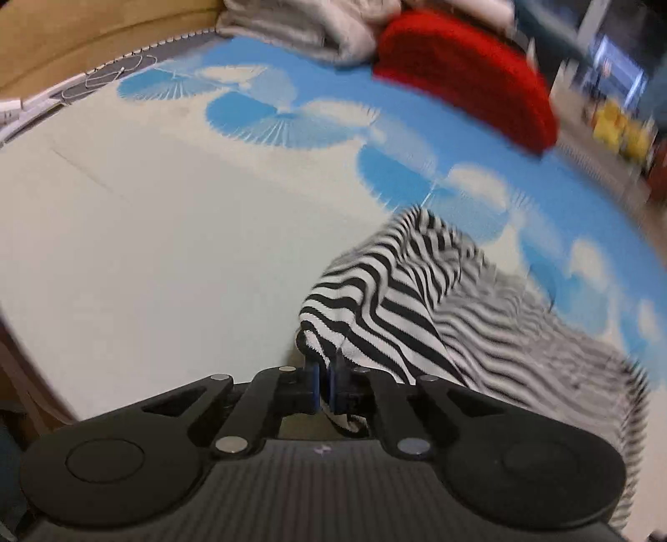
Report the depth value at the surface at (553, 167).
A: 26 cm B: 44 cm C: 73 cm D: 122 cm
C
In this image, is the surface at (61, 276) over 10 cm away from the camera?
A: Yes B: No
A
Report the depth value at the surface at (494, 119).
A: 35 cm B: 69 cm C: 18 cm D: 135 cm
B
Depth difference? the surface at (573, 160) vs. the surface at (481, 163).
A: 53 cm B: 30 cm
B
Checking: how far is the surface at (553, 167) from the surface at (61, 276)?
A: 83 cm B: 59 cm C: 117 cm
C
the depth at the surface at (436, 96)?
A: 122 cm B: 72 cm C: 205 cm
B
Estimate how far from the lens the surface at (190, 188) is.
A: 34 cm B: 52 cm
A
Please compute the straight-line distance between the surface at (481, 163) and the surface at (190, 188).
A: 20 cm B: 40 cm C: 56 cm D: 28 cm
C
